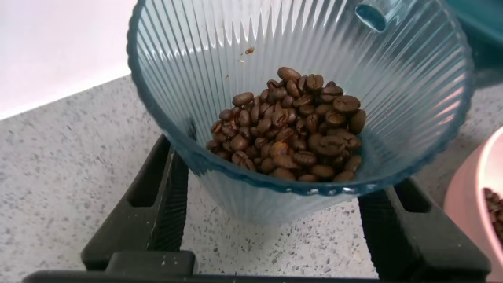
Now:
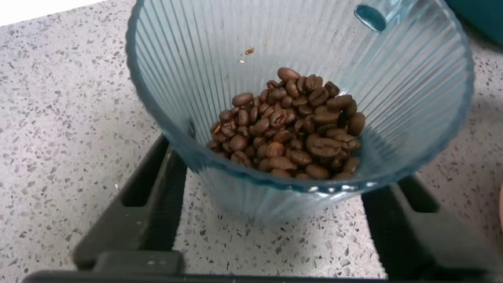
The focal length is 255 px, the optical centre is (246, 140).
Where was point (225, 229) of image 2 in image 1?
[232, 246]
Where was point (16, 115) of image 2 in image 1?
[75, 166]
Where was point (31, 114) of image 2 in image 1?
[85, 164]
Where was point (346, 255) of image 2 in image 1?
[327, 264]
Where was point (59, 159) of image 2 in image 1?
[107, 198]
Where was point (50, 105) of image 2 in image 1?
[98, 157]
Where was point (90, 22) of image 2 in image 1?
[124, 89]
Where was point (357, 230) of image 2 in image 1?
[335, 244]
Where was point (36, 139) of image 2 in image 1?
[89, 183]
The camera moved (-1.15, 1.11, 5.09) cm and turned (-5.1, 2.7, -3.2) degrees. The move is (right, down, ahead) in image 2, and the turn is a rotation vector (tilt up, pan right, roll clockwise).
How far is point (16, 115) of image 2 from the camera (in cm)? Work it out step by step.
In image 1: (75, 166)
Lens distortion: small
Without the rotation = (75, 166) rotated by (5.1, -2.7, 3.2) degrees = (57, 134)
Shift in x = 57 - 16 = 41 px
Pixels from centre = 57 - 246 = -189 px
Depth = (focal length * move right - pixels from centre * move ahead) / shift = (255 * (-1.15) - (-189) * 5.09) / 41 = (-293.25 - (-962.01)) / 41 = 668.76 / 41 = 16.3 cm
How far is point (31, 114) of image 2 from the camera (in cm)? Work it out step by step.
In image 1: (85, 164)
Lens distortion: small
Without the rotation = (85, 164) rotated by (5.1, -2.7, 3.2) degrees = (68, 132)
Shift in x = 68 - 31 = 37 px
Pixels from centre = 68 - 246 = -178 px
Depth = (focal length * move right - pixels from centre * move ahead) / shift = (255 * (-1.15) - (-178) * 5.09) / 37 = (-293.25 - (-906.02)) / 37 = 612.77 / 37 = 16.6 cm
